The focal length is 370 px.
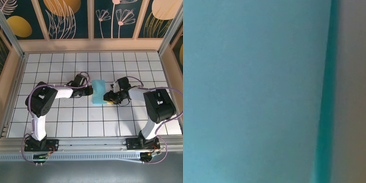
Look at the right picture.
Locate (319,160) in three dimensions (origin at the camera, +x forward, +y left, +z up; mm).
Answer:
(92, -11, -17)

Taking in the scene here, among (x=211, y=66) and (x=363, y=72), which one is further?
(x=211, y=66)

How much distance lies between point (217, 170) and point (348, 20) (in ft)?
0.222

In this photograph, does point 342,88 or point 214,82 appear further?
point 214,82

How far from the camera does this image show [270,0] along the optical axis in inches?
3.52

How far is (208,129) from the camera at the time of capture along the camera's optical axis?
118 millimetres

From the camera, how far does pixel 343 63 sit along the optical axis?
0.266 feet

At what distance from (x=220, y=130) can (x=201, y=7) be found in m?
0.038

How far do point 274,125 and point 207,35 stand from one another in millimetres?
33

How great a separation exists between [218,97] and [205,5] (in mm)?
28

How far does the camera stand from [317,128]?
90 millimetres

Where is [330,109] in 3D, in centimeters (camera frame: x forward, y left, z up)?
(8.6, -1.3, -0.4)

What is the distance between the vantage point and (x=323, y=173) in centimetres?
9.3

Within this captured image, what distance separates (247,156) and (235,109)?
1.4 cm

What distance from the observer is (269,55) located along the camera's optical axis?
9.4 centimetres

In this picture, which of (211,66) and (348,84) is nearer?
(348,84)

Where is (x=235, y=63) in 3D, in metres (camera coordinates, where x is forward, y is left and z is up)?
(0.103, 0.011, 0.008)

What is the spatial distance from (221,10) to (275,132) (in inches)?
1.43

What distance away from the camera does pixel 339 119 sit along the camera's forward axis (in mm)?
86

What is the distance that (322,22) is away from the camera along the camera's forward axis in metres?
0.082

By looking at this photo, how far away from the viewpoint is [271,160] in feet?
0.338
